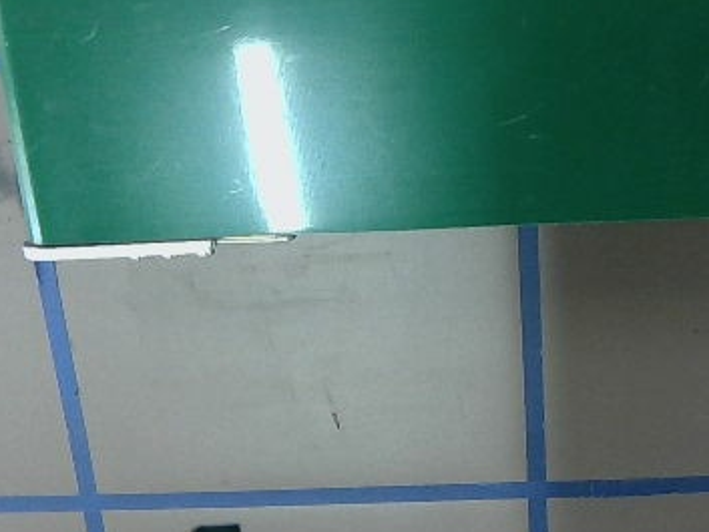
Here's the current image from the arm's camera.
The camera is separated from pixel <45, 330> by 49.8 centimeters.
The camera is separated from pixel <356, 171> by 37.6 centimeters.
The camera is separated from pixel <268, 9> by 36.1 centimeters.
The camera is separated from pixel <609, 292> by 44.9 centimeters.
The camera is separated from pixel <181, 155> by 38.3 centimeters.
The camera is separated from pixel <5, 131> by 46.5 centimeters.
